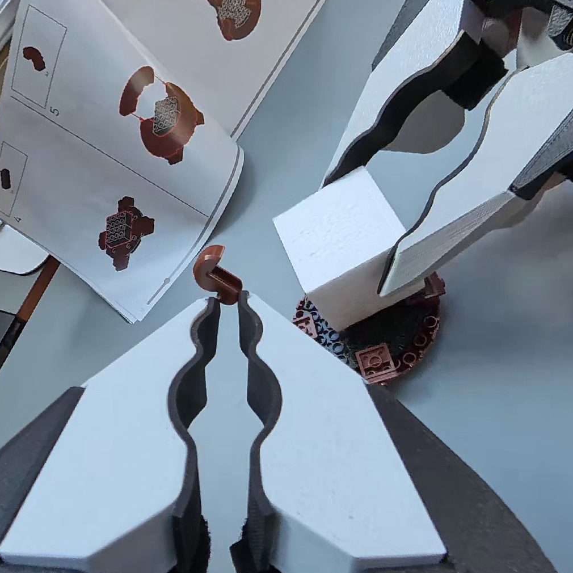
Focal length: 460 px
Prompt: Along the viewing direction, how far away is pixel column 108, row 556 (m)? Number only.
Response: 0.058

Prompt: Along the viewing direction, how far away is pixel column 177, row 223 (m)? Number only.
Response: 0.348

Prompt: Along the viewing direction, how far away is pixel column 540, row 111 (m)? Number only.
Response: 0.169

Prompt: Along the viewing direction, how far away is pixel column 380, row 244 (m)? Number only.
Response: 0.204

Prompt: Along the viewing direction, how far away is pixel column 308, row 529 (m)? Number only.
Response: 0.064

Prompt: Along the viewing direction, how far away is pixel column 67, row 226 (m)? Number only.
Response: 0.356

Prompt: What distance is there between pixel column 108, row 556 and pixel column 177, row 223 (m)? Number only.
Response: 0.308

